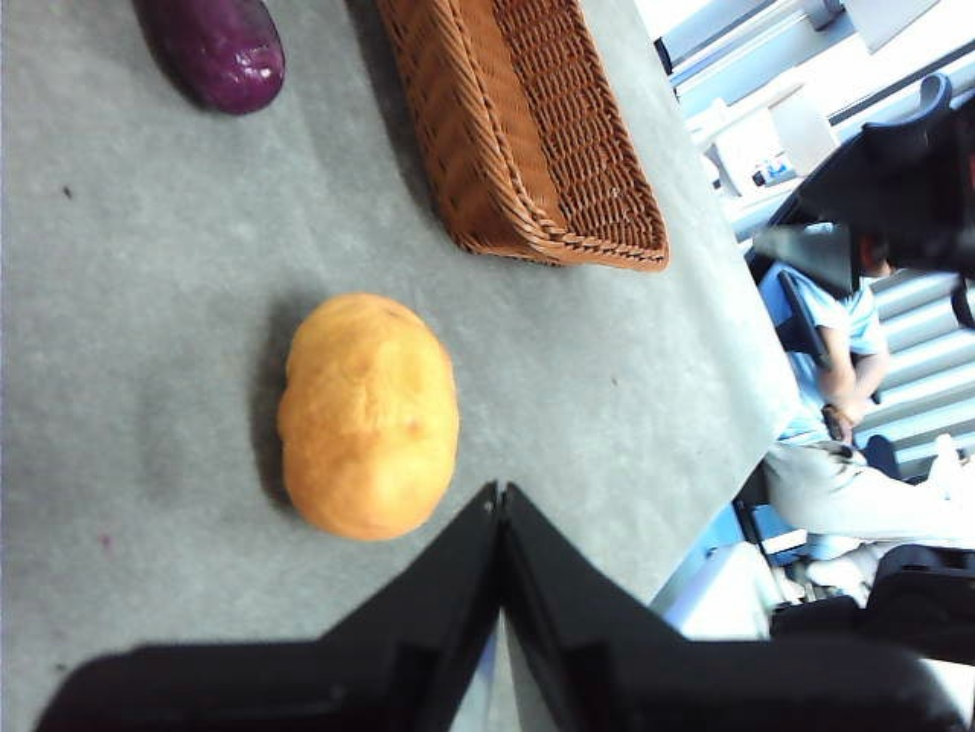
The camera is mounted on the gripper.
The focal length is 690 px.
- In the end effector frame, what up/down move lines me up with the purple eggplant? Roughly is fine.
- Up 4 inches.
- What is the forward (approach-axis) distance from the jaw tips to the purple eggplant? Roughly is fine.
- ~6 inches.
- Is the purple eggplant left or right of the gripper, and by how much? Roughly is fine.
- Left 4 inches.
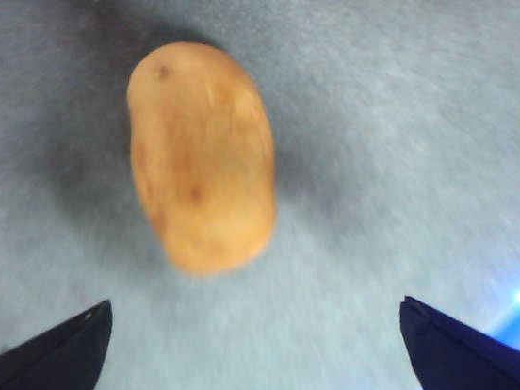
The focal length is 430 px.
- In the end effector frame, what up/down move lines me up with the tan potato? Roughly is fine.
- Up 2 inches.
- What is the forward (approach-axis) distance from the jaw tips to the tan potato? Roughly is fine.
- ~2 inches.
